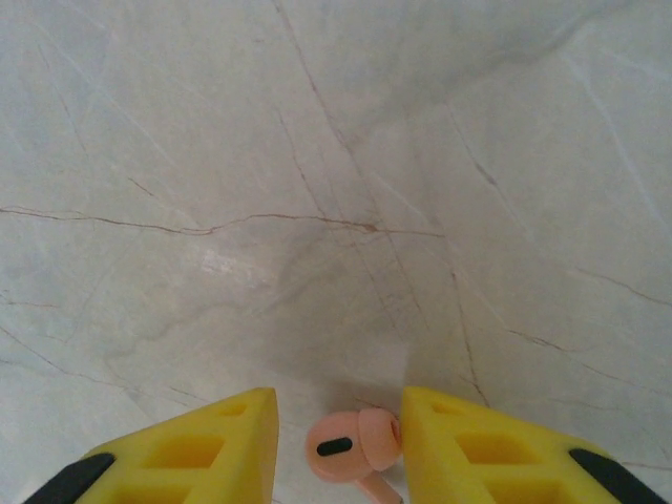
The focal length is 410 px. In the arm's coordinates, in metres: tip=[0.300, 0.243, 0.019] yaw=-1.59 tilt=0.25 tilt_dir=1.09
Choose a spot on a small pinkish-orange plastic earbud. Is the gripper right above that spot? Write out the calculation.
Small pinkish-orange plastic earbud: at (351, 445)
Spot straight below the gripper: (344, 387)
Error right in the image ≈ 0.003 m
Error up in the image ≈ -0.011 m
Image right, in the arm's axes = (cos(yaw), sin(yaw)) = (cos(-1.59), sin(-1.59)) = (-0.019, -1.000)
Image up, in the arm's axes = (-sin(yaw), cos(yaw)) = (1.000, -0.019)
Move = error right · image right + error up · image up = 0.003 · (-0.019, -1.000) + (-0.011) · (1.000, -0.019) = (-0.011, -0.003) m
New position = tip + move = (0.300, 0.243) + (-0.011, -0.003) = (0.289, 0.240) m
Length of the move = √((-0.011)² + (-0.003)²) = 0.011 m
Lined up (within 0.02 m)? 0.011 < 0.02, so yes
